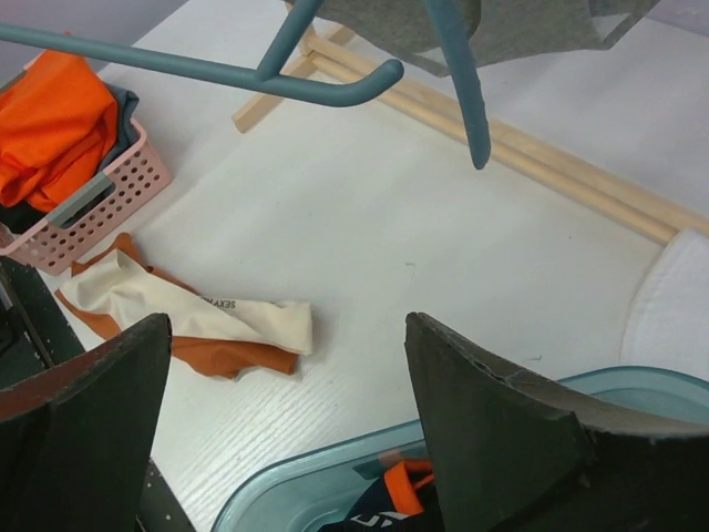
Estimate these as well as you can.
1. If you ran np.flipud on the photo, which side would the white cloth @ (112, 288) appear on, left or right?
left
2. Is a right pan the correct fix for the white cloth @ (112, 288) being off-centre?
no
